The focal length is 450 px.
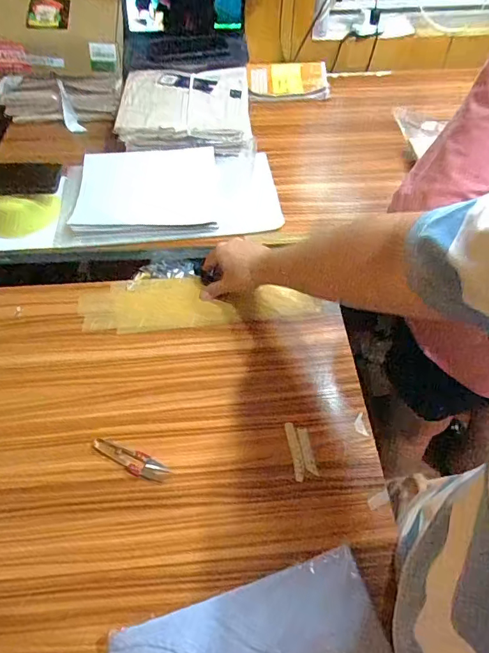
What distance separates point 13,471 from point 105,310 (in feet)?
0.84

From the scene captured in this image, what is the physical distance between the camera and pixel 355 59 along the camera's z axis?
44.68 inches

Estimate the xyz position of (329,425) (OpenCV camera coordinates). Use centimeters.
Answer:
(11.2, 13.0, 59.1)

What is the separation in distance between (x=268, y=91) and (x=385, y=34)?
32.1 cm

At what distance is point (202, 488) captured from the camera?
54.0 cm

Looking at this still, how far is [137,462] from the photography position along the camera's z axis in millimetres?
556

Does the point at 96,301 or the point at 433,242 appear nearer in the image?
the point at 433,242

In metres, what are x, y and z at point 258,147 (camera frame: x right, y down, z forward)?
(0.029, -0.375, 0.940)

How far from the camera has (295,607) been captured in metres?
0.43

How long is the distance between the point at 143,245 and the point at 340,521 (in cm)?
53.9

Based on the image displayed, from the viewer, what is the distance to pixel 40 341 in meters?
0.66

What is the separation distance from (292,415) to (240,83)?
0.69 m

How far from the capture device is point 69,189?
0.87m

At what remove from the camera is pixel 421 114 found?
3.291ft

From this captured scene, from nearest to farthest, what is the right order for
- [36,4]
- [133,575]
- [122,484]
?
[133,575]
[122,484]
[36,4]

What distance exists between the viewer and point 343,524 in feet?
1.71

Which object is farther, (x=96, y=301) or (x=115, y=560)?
(x=96, y=301)

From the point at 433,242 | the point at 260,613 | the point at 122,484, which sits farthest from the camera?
the point at 122,484

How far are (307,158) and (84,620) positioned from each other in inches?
33.59

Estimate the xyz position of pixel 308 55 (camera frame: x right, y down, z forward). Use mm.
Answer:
(159, -671, 1109)

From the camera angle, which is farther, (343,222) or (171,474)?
(343,222)

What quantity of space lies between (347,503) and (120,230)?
1.834 feet

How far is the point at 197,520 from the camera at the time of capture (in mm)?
521
